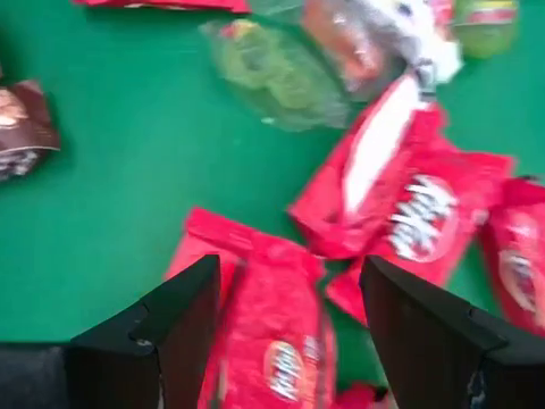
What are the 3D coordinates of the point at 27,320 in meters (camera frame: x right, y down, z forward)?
(-0.094, 0.045, 0.133)

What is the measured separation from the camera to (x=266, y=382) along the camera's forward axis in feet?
0.405

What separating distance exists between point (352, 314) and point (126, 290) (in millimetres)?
89

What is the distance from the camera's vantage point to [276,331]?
5.04 inches

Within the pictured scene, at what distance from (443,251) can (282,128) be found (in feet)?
0.272

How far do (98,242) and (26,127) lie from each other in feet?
0.169

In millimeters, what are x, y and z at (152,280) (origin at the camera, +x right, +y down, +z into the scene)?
(-48, 30, 144)

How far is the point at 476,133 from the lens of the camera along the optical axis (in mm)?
182

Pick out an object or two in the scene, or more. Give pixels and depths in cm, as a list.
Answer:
- greenish candy (277, 74): 16.0 cm
- red candy (277, 328): 12.8 cm

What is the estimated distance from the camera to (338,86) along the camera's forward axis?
0.169m

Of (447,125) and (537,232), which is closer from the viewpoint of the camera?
(537,232)

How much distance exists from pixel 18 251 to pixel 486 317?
0.511 ft

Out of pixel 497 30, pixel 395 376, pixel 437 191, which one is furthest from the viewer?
pixel 497 30

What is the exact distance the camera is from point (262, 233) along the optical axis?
5.73 inches

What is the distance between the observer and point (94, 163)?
0.493 ft

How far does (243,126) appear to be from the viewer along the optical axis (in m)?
0.164

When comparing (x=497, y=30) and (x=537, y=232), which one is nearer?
(x=537, y=232)

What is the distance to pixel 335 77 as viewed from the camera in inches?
6.65
